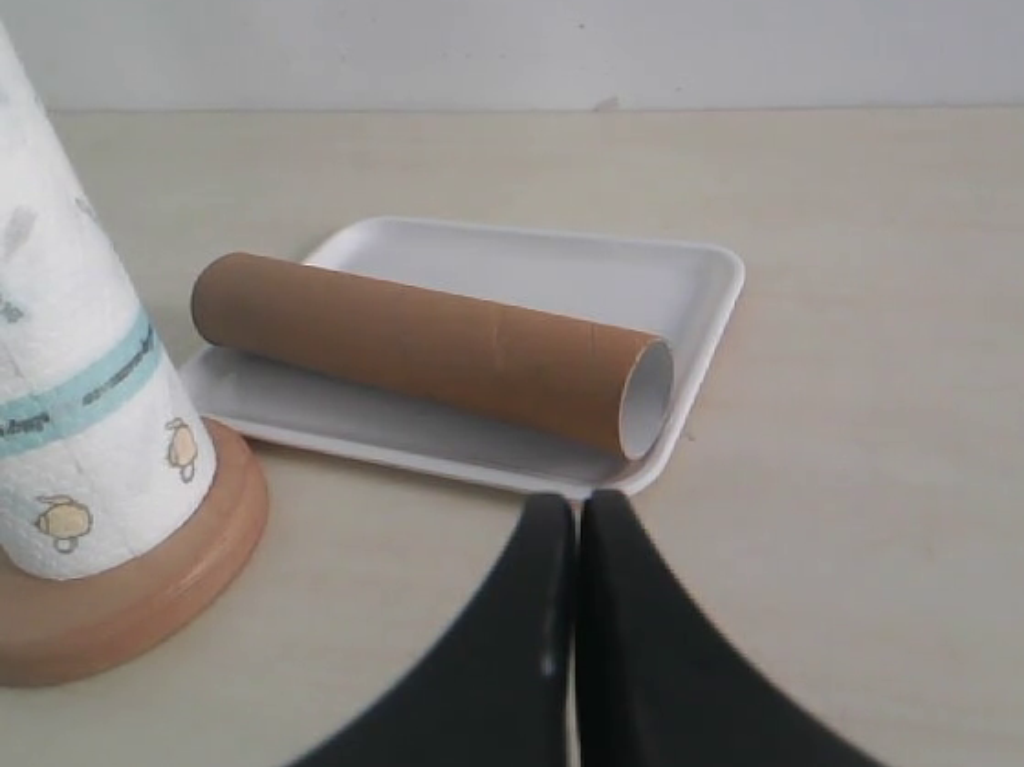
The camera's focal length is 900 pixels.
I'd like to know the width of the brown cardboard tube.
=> 4.9 cm.
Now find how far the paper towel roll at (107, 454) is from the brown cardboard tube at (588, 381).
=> 17.8 cm.
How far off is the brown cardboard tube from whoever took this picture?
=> 35.4 cm.
